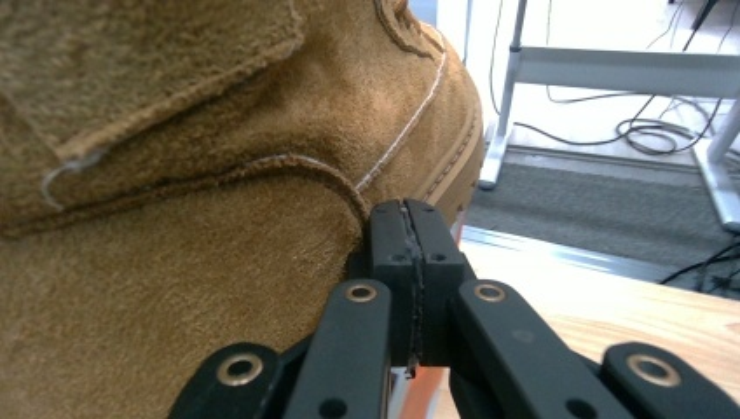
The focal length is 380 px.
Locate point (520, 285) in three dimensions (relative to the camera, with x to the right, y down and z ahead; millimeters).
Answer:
(141, 72, 352)

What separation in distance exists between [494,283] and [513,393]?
2.6 centimetres

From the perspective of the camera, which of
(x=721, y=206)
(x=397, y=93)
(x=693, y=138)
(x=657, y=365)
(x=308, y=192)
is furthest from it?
(x=693, y=138)

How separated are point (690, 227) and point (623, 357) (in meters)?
1.504

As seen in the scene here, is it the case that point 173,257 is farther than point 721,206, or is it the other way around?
point 721,206

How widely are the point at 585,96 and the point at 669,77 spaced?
572 millimetres

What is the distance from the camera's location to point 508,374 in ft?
0.174

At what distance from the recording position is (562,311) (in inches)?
12.93

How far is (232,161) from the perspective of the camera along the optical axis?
0.094 meters

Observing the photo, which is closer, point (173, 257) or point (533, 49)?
point (173, 257)

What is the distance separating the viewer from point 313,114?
10.7 cm

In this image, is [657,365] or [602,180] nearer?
[657,365]

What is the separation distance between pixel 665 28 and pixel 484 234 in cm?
152.2

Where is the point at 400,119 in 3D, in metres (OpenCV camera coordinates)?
(0.011, -0.031, 0.134)

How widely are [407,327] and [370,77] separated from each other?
8.4 centimetres

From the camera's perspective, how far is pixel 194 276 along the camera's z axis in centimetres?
9.7

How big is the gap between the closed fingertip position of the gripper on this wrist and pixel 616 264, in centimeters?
124.8

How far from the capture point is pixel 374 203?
109mm

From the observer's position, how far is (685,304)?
0.324 metres

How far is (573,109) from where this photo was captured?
1.790m

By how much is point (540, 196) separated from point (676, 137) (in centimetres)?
72.5

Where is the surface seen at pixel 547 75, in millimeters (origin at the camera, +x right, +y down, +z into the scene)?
(675, -503, 1431)

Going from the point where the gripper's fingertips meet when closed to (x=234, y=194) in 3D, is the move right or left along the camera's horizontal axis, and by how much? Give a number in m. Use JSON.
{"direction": "left", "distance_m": 0.043}

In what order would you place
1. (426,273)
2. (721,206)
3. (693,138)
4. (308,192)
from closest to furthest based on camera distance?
(426,273) < (308,192) < (721,206) < (693,138)

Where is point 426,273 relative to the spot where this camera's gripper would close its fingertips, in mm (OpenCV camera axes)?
(3, 7, -34)

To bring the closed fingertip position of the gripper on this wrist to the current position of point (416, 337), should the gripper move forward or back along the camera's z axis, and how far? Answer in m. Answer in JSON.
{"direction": "back", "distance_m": 0.031}

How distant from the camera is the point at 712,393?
50 millimetres
